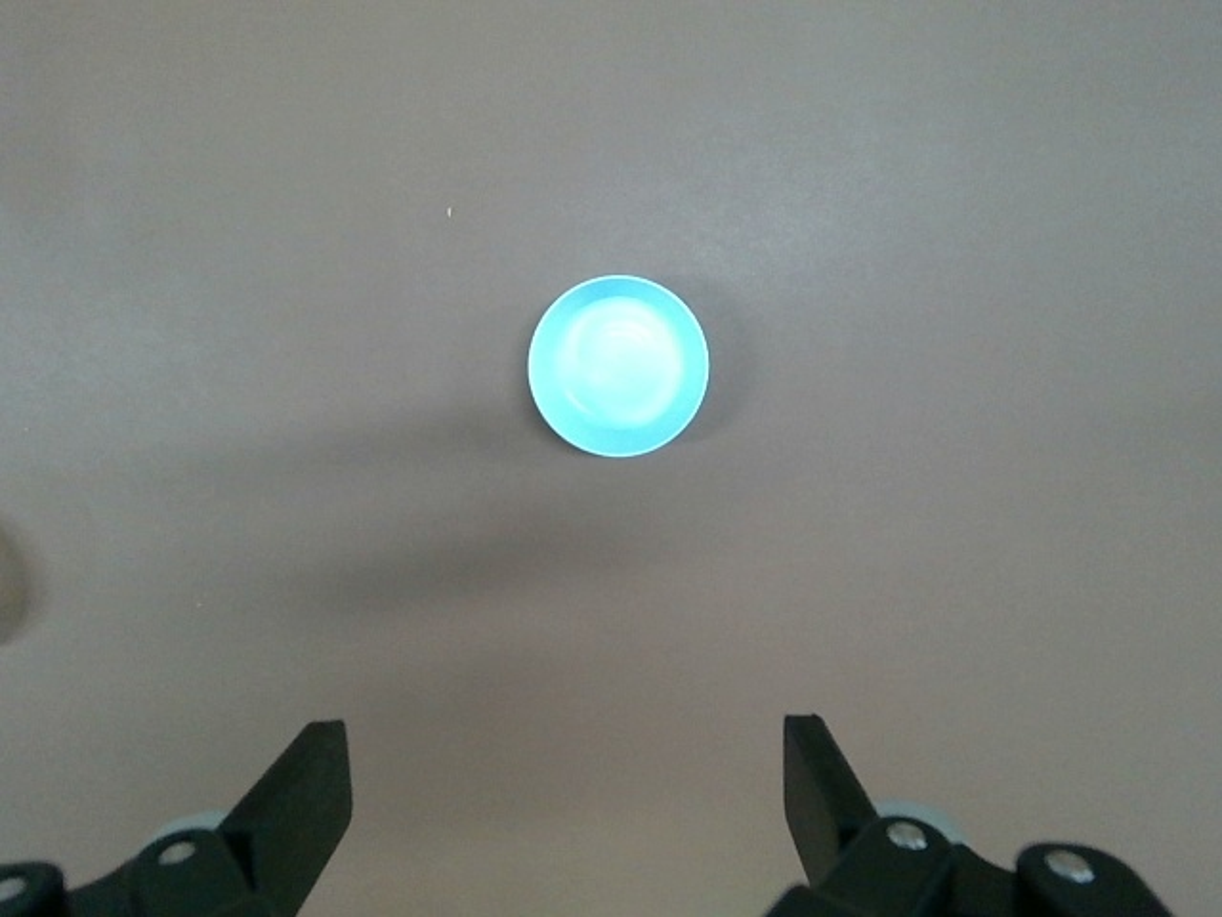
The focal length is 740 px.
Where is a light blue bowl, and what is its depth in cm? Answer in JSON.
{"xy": [617, 363], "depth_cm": 53.0}
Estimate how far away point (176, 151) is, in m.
0.51
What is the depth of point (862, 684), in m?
0.58
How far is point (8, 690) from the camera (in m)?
0.59
